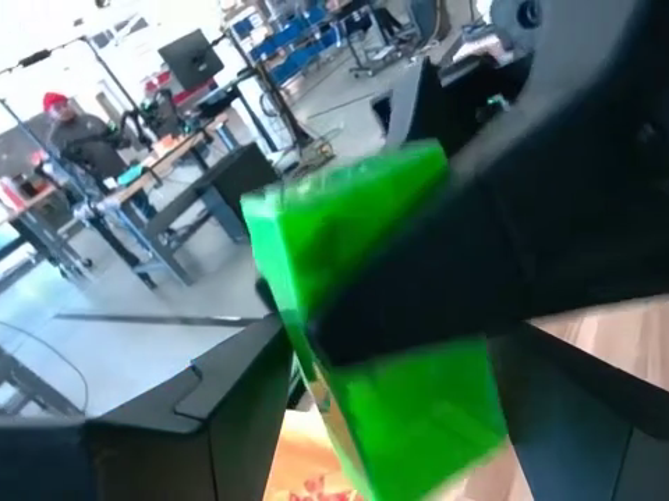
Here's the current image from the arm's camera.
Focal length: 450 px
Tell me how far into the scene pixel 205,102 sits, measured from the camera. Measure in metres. 3.66
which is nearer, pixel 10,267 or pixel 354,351 pixel 354,351
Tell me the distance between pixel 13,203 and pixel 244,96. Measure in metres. 2.11
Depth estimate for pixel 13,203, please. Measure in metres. 3.80
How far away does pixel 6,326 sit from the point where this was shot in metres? 3.75
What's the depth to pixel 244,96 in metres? 4.13
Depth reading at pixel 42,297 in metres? 4.08
